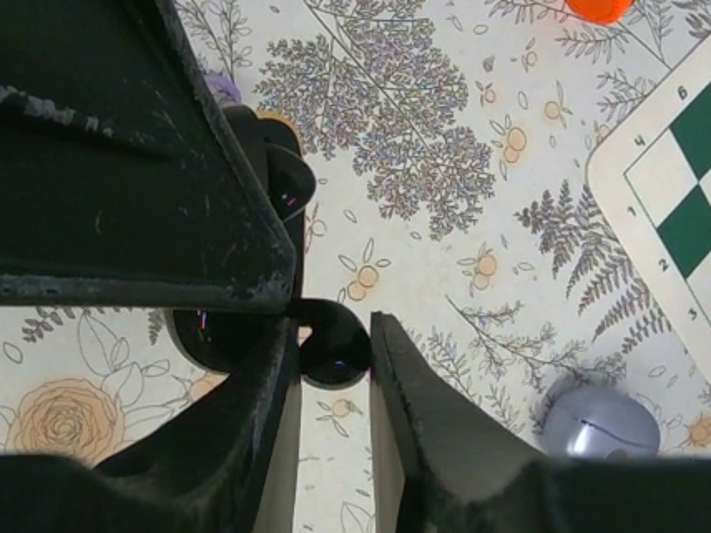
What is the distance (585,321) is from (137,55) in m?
0.31

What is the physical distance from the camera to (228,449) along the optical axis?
0.263ft

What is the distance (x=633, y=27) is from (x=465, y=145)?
11.2 cm

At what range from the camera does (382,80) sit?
0.30 meters

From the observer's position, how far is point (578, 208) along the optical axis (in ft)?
1.16

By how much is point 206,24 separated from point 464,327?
0.574ft

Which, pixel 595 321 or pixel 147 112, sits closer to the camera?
pixel 147 112

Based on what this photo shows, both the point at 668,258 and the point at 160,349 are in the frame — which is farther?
the point at 668,258

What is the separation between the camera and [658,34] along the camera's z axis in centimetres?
35.9

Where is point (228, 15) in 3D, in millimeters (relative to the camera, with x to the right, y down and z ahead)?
(-49, -96, 271)

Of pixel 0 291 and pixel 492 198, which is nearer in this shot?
pixel 0 291

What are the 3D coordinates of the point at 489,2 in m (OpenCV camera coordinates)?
(0.059, -0.117, 0.317)

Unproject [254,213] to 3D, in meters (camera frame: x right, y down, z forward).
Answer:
(-0.017, -0.009, 0.122)

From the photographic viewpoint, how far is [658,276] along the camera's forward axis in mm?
381

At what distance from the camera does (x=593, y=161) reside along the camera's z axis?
0.35 meters

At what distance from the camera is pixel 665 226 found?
1.240ft

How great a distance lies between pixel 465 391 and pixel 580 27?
181 millimetres

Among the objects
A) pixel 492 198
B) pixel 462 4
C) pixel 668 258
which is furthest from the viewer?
pixel 668 258

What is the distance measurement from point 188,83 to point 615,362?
32.5 cm

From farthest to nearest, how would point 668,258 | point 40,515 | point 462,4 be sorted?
1. point 668,258
2. point 462,4
3. point 40,515

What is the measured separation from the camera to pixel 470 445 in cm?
8.2

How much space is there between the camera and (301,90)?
28.8 centimetres

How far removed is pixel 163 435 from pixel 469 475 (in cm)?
3.7
